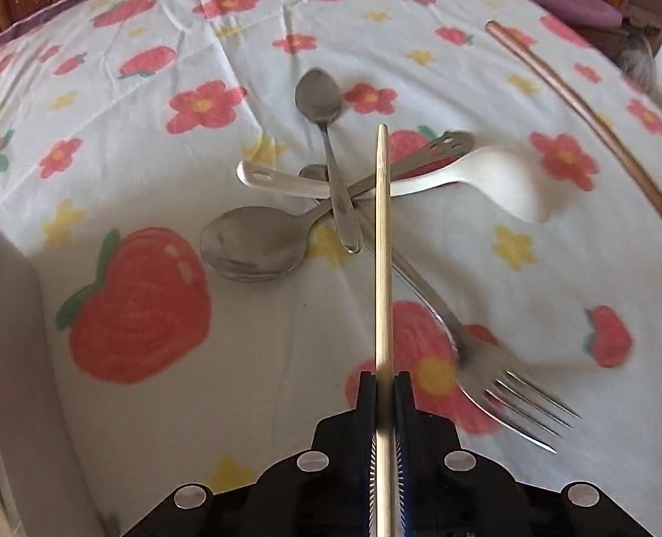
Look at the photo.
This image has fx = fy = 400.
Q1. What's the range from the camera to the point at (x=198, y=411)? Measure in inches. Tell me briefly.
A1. Estimated at 5.8 inches.

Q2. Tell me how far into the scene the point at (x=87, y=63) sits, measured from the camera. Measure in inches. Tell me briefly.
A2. Roughly 10.9 inches from the viewpoint.

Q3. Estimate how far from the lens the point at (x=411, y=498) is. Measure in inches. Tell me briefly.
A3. Estimated at 2.7 inches.

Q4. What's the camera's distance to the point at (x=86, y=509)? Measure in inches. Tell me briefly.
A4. Depth: 4.6 inches.

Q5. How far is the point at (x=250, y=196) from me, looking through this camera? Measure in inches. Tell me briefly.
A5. Roughly 7.9 inches from the viewpoint.

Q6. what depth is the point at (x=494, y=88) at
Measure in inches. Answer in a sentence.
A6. The depth is 10.3 inches.

